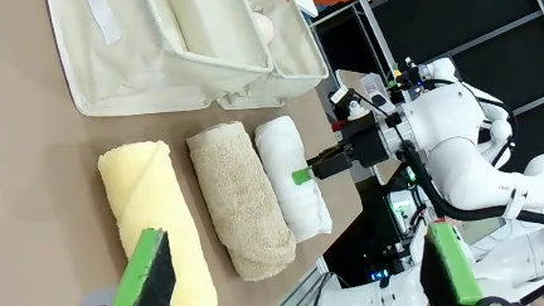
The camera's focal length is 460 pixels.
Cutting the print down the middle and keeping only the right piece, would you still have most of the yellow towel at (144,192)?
No

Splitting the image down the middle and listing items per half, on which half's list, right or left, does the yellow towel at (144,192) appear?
Left

